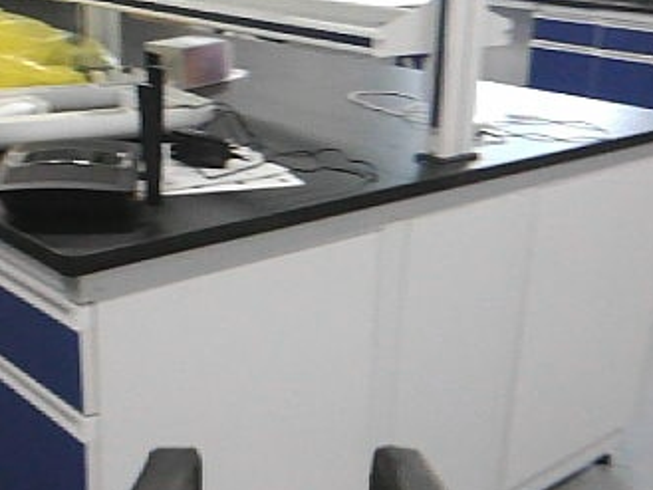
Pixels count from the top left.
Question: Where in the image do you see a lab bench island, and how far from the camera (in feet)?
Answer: <304, 193>, 4 ft

